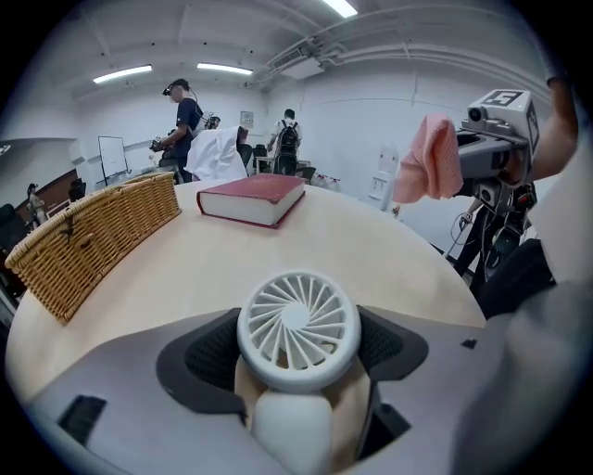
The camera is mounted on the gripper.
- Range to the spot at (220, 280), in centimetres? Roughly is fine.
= 14
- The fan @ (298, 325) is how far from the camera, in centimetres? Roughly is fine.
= 8
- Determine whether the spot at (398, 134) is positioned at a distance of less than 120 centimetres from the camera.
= No
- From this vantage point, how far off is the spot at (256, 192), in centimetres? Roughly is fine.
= 24
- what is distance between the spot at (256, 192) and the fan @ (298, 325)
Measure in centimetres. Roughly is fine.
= 22
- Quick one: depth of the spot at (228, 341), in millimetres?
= 77
